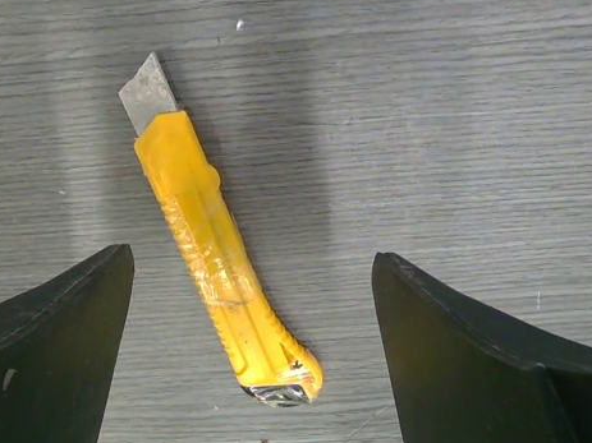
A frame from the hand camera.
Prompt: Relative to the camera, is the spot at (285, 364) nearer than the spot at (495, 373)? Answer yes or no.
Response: no

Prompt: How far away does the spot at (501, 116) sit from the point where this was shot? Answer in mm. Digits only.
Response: 189

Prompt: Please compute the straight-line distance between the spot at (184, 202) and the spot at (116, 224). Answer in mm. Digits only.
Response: 34

